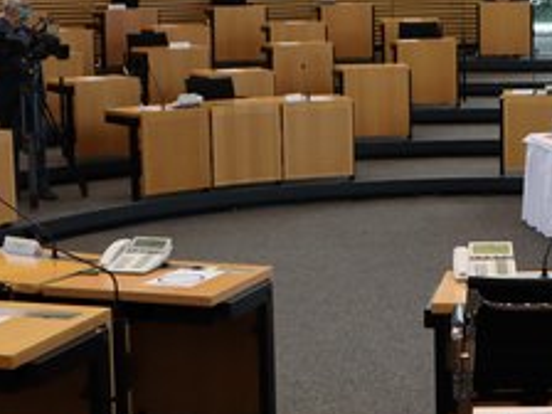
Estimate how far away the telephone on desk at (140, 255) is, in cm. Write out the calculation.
Edge pixels: (99, 256), (171, 255)
Actual span ≈ 33.1 cm
Apparent span = sqrt((171 - 99)^2 + (256 - 255)^2) = 72 px
Focal length ≈ 1420 px
Distance from the camera = focal length * actual span / apparent span = 1420 * 33.1 / 72 = 652.8 cm
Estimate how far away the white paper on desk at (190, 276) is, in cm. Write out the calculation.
Edge pixels: (147, 281), (222, 273)
Actual span ≈ 33.4 cm
Apparent span = sqrt((222 - 147)^2 + (281 - 273)^2) = 75 px
Distance from the camera = focal length * actual span / apparent span = 1420 * 33.4 / 75 = 632.4 cm
